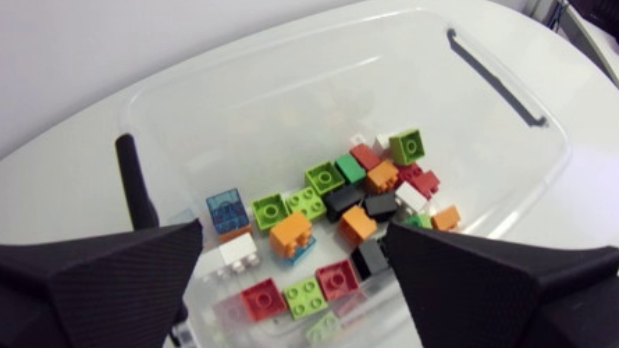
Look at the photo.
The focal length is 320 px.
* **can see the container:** Y
